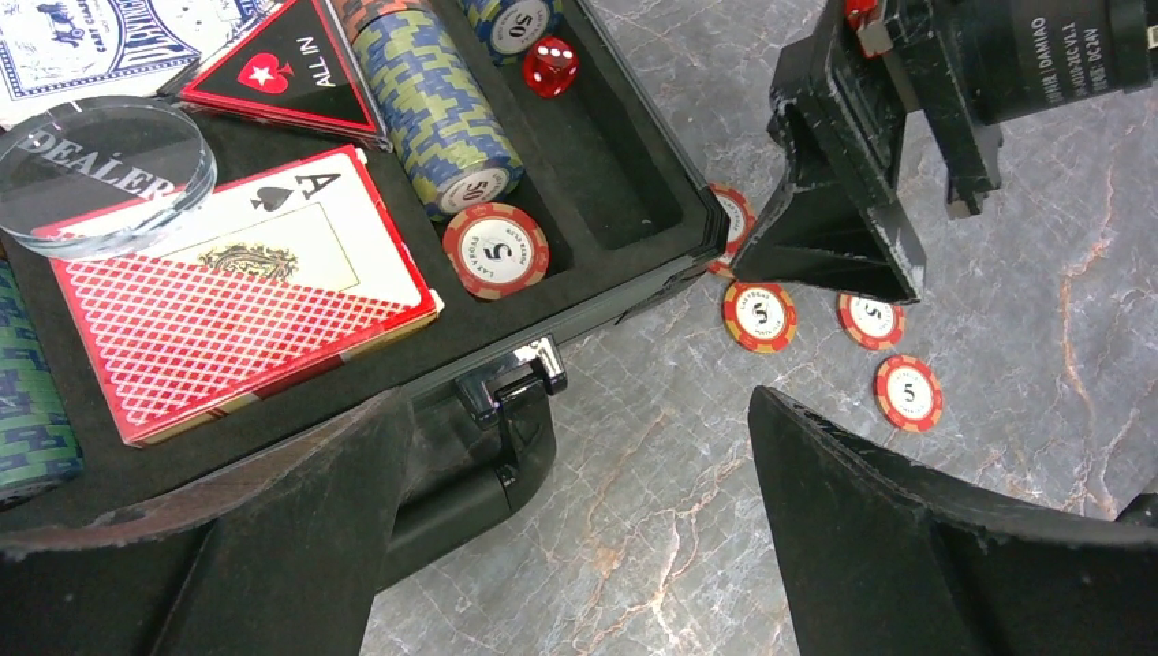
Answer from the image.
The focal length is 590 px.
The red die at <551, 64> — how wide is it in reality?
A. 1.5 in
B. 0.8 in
B
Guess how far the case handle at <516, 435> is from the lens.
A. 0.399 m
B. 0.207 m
B
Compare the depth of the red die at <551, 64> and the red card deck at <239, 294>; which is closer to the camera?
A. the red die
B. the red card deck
B
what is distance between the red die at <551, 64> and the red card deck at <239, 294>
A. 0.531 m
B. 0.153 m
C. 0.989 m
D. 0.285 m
B
